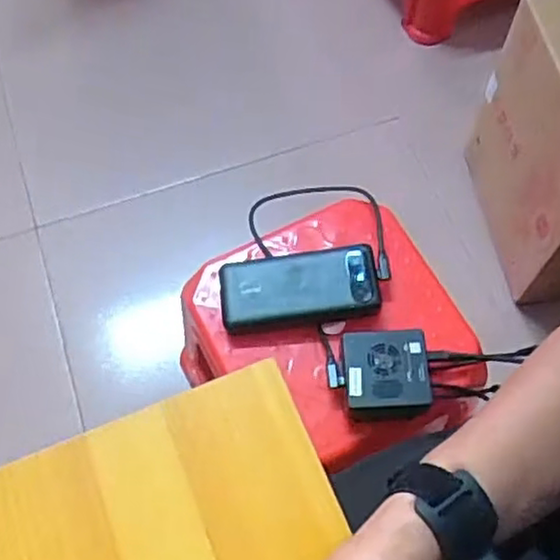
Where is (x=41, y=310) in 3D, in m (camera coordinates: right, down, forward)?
(-0.362, 0.047, 1.051)

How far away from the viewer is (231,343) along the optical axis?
0.68 m

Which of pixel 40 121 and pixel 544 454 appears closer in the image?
pixel 544 454

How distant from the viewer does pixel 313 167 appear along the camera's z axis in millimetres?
1063

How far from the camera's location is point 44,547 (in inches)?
14.90

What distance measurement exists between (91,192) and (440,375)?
1.03 metres

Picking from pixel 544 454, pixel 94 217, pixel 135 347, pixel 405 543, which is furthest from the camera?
pixel 135 347

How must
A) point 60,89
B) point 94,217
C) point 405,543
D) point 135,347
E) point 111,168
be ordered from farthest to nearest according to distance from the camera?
point 111,168, point 60,89, point 135,347, point 94,217, point 405,543

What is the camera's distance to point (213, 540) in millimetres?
385

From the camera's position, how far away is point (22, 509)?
1.268 feet

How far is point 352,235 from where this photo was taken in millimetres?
707

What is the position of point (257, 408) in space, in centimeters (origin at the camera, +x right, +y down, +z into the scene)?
(-1.4, 7.9, 41.7)

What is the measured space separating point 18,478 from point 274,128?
3.664ft

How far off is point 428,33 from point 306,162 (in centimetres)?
29.5

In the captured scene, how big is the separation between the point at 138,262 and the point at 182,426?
0.70 m

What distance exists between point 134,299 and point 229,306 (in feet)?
1.56

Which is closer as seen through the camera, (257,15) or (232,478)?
(232,478)

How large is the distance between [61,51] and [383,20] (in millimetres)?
555

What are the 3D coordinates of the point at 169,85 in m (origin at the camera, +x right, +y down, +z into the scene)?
(-0.206, -0.362, 1.286)

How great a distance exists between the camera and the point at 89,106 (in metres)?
1.32

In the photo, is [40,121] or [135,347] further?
[40,121]

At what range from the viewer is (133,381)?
114.1cm

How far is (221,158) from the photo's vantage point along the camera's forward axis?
4.808ft
